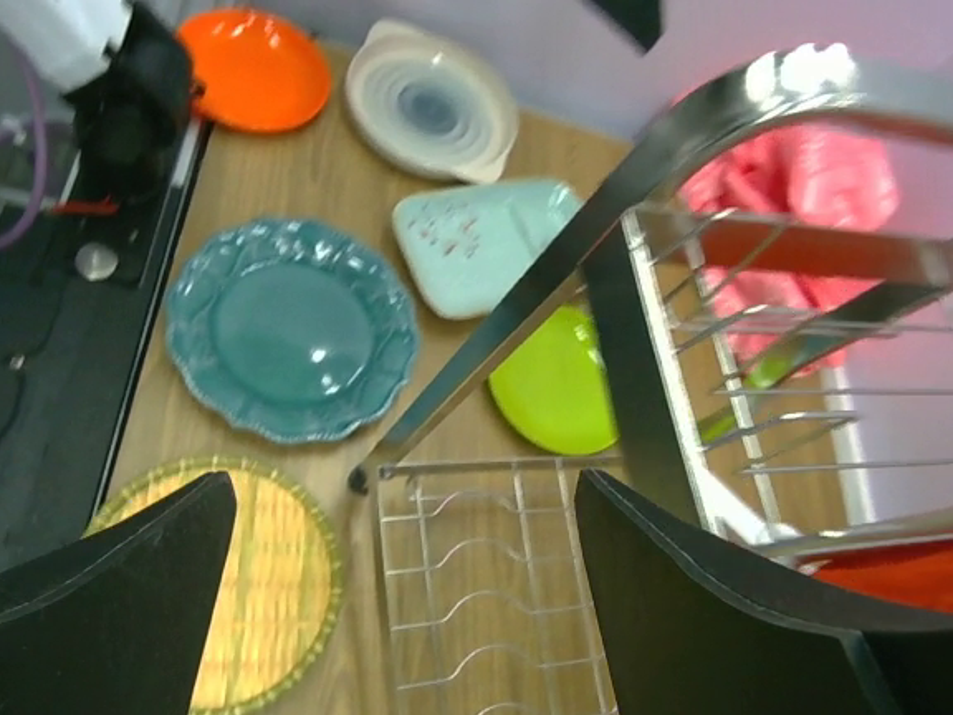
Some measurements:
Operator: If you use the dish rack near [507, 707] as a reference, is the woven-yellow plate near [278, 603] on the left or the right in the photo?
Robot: left
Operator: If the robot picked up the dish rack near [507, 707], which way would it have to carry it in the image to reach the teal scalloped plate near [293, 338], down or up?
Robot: up
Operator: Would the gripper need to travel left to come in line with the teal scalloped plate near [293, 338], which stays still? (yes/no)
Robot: Yes.
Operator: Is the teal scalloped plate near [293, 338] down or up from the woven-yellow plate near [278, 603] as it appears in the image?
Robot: up
